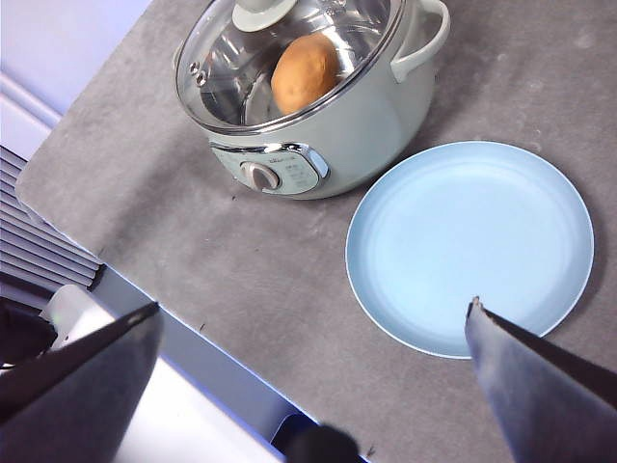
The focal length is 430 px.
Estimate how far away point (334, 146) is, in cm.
38.2
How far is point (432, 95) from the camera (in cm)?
43.8
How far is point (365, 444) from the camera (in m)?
0.352
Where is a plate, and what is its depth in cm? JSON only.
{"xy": [469, 245], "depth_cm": 38.4}
